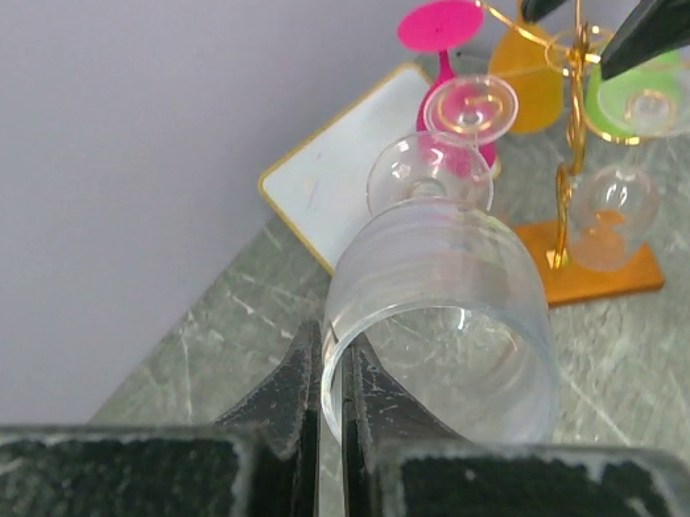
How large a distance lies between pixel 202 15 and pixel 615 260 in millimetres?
523

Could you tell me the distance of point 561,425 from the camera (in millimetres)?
563

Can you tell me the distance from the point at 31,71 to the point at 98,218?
176 mm

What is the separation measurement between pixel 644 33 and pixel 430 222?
14.8 cm

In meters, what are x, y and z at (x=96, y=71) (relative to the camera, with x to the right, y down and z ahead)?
(-0.262, -0.197, 0.543)

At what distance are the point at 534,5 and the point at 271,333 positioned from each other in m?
0.544

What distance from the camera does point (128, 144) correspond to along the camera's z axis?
0.603 m

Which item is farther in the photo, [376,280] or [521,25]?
[521,25]

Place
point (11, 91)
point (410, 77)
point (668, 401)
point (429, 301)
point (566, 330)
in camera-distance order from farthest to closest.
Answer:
1. point (410, 77)
2. point (566, 330)
3. point (668, 401)
4. point (11, 91)
5. point (429, 301)

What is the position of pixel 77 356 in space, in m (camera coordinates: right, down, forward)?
(-0.350, 0.128, 0.664)

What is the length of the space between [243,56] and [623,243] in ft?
1.661

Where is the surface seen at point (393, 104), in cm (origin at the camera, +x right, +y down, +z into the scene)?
(7.0, -21.9, 74.4)

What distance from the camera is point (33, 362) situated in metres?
0.619

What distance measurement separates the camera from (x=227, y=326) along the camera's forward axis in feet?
2.459

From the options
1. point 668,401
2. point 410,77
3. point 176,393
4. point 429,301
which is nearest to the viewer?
point 429,301

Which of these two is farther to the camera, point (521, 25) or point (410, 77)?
point (410, 77)

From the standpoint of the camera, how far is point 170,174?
2.180 ft

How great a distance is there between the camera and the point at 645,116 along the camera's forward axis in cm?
34.3

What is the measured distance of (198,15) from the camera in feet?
1.986

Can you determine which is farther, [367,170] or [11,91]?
[367,170]

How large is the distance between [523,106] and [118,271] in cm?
52.6

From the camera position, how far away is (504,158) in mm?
793

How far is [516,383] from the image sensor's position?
0.162 meters
